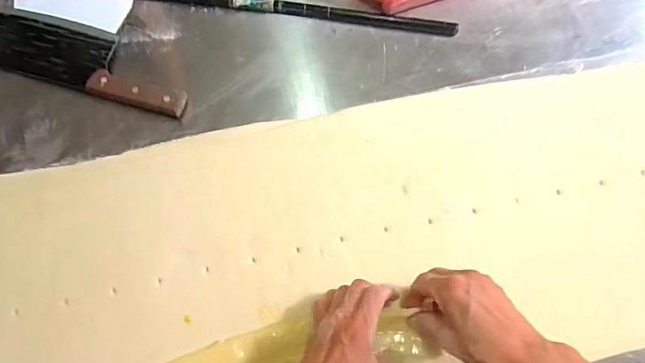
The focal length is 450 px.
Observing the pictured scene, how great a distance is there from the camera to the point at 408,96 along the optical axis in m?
0.545

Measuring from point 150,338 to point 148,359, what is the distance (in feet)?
0.067

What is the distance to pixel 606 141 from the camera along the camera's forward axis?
530mm

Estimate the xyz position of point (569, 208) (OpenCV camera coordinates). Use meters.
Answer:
(0.274, 0.030, 0.505)

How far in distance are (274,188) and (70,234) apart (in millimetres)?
231

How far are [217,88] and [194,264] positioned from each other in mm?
221

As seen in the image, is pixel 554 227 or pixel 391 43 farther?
pixel 391 43

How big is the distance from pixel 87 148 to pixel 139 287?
7.23 inches

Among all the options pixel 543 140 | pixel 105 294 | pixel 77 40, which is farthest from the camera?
pixel 77 40

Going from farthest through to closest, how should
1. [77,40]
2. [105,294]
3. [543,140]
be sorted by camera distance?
1. [77,40]
2. [543,140]
3. [105,294]

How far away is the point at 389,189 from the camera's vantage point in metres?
0.513

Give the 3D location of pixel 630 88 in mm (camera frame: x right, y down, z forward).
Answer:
(372, -112, 550)

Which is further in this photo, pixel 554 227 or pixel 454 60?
pixel 454 60

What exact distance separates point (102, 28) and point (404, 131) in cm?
41.0

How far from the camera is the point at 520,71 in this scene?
1.880 feet

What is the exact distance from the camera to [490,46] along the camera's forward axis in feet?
1.915

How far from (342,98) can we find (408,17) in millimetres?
138

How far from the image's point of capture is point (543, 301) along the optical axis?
1.542ft

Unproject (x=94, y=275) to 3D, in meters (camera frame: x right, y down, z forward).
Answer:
(-0.245, 0.102, 0.483)

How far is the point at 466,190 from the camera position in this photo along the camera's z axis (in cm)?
50.9

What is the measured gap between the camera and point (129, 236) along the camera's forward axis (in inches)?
19.49

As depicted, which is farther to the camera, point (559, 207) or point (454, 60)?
point (454, 60)

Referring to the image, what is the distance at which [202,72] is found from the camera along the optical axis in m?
0.569
